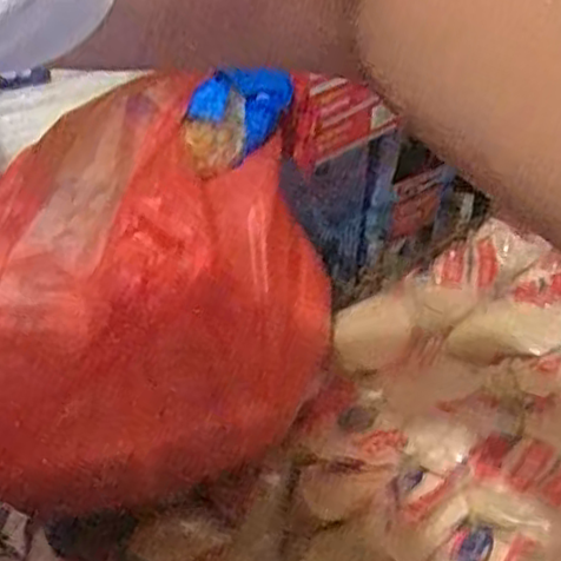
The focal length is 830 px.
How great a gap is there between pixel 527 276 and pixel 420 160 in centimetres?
15.2

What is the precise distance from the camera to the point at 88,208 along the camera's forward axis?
0.60 meters

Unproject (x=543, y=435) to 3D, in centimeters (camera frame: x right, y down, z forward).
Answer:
(19.1, 11.3, 59.7)

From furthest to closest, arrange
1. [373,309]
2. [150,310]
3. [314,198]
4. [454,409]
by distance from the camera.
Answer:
1. [314,198]
2. [373,309]
3. [454,409]
4. [150,310]

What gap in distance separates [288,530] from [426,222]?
1.286 ft

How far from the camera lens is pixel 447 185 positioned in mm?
835

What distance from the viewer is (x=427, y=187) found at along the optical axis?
83.2 cm

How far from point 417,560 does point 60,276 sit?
1.033 ft

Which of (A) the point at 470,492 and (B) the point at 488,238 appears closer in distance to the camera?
(A) the point at 470,492

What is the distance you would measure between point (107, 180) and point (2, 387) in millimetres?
168

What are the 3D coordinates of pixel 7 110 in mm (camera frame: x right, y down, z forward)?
(-248, -155, 763)

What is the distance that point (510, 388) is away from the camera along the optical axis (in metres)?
0.64

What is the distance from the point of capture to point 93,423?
56.9 centimetres

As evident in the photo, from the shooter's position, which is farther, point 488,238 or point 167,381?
point 488,238

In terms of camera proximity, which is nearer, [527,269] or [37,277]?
[37,277]

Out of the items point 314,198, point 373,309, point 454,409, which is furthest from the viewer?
point 314,198

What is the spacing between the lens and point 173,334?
0.56 m

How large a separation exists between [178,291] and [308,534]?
0.673 ft

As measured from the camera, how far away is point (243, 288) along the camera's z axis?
0.57 meters

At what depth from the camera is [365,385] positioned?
64.2 cm

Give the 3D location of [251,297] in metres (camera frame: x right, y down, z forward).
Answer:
(-0.020, 0.012, 0.567)

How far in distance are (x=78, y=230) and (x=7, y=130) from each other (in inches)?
8.16

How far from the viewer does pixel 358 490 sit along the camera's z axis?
58.4 cm
